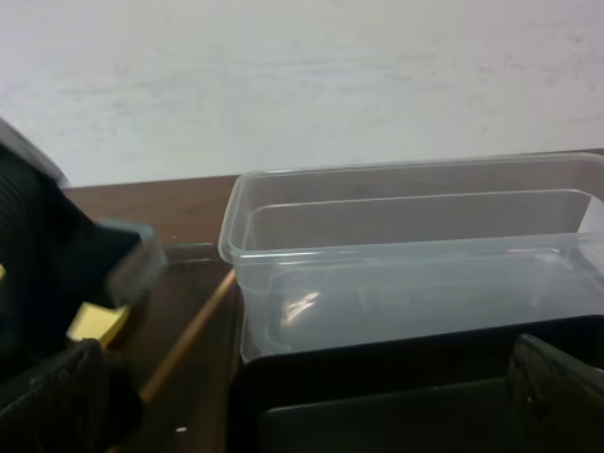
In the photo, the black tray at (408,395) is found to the right of the gripper.
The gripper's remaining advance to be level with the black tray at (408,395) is 12.8 centimetres.
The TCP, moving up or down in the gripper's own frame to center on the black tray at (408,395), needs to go 14.4 centimetres down.
